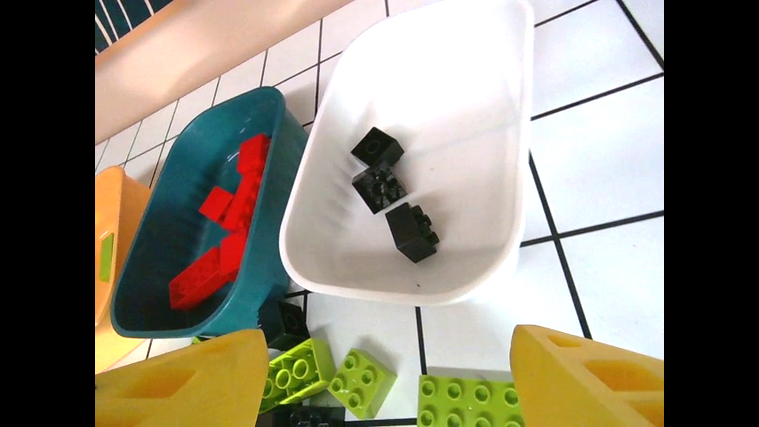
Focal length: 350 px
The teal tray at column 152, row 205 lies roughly 14.0 inches from the fingertips.
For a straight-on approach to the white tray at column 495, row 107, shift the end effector 3.7 inches right and 1.0 inches up.
